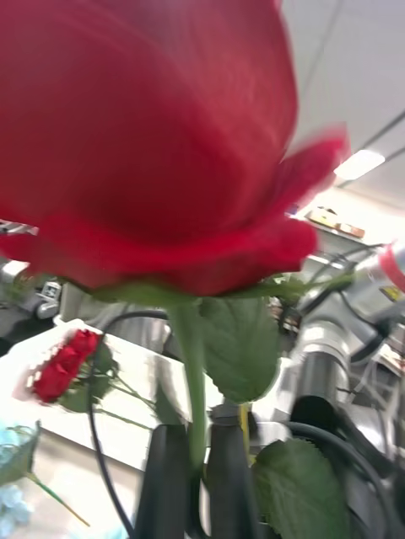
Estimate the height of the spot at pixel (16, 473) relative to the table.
6.4cm.
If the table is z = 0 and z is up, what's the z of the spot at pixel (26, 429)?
8.8cm.
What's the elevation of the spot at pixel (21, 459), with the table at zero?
7.7cm.
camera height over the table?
44.6cm.
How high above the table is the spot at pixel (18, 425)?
9.4cm.
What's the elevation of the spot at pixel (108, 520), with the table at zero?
0.0cm.
